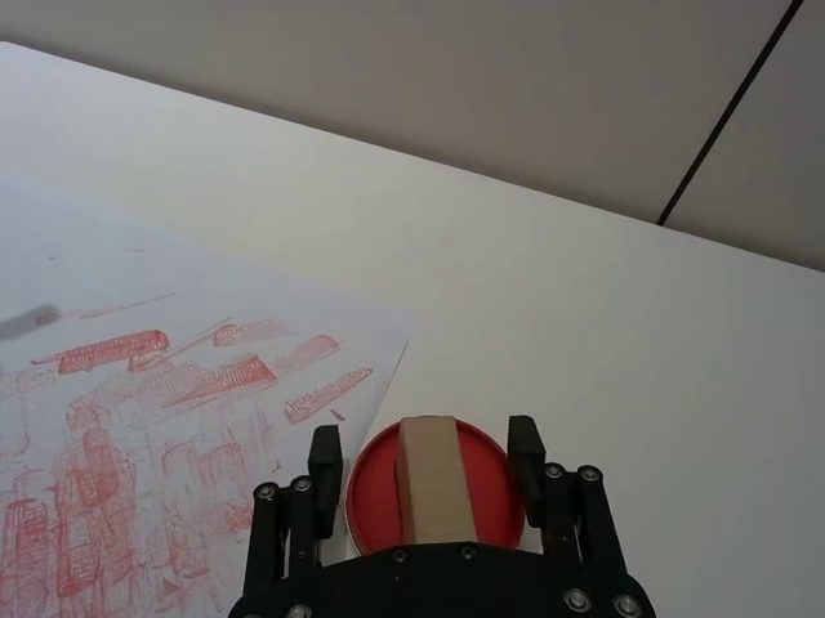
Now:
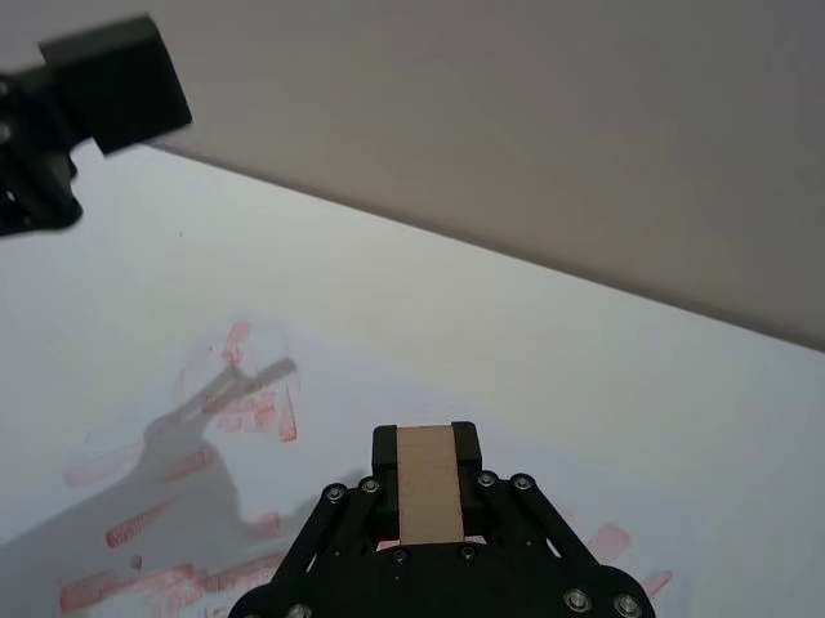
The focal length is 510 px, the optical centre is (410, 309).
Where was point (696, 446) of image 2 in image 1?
[421, 269]
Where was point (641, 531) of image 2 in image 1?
[354, 342]
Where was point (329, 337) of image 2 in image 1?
[39, 186]
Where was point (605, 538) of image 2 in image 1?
[316, 350]
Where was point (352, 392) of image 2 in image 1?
[58, 236]
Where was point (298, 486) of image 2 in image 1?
out of view
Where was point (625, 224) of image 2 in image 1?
[368, 69]
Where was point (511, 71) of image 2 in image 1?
out of view
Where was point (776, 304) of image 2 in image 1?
[508, 148]
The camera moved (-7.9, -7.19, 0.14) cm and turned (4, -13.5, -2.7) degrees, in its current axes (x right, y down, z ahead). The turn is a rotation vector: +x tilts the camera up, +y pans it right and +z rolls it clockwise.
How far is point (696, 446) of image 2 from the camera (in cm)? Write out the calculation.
In image 1: (421, 269)
Lens distortion: small
With the camera's turn undone = (421, 269) rotated by (-4, 13.5, 2.7) degrees = (545, 308)
Shift in x = 545 - 696 = -151 px
Pixels from centre = 545 - 410 = 135 px
Depth = (focal length * move right - pixels from centre * move ahead) / shift = (510 * (-7.9) - 135 * 0.14) / (-151) = (-4029 - 18.9) / (-151) = -4047.9 / (-151) = 26.8 cm
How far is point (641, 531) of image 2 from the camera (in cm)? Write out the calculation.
In image 1: (354, 342)
Lens distortion: small
With the camera's turn undone = (354, 342) rotated by (-4, 13.5, 2.7) degrees = (472, 378)
Shift in x = 472 - 641 = -169 px
Pixels from centre = 472 - 410 = 62 px
Depth = (focal length * move right - pixels from centre * move ahead) / shift = (510 * (-7.9) - 62 * 0.14) / (-169) = (-4029 - 8.68) / (-169) = -4037.68 / (-169) = 23.9 cm
